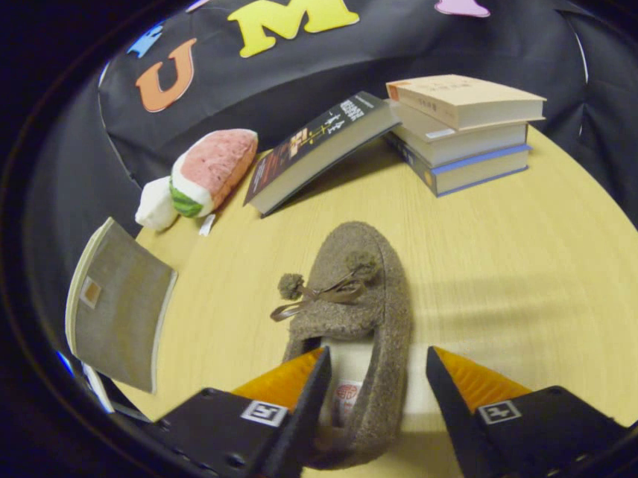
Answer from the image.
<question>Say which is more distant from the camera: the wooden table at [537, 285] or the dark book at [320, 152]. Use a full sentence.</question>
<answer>Out of the wooden table at [537, 285] and the dark book at [320, 152], the one further from the camera is the dark book.</answer>
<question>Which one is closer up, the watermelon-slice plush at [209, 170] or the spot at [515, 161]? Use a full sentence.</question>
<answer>From the camera's viewpoint, the closer of the watermelon-slice plush at [209, 170] and the spot at [515, 161] is the spot at [515, 161].</answer>
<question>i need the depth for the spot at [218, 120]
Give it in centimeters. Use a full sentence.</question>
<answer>The distance between the lens and the spot at [218, 120] is 63.6 centimeters.</answer>
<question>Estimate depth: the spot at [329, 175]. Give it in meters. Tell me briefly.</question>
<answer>The spot at [329, 175] is at a depth of 0.428 meters.</answer>
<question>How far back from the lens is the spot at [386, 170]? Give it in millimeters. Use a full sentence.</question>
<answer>The spot at [386, 170] lies at roughly 370 millimeters from the camera.</answer>
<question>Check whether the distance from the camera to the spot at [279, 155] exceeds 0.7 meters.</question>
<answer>No</answer>
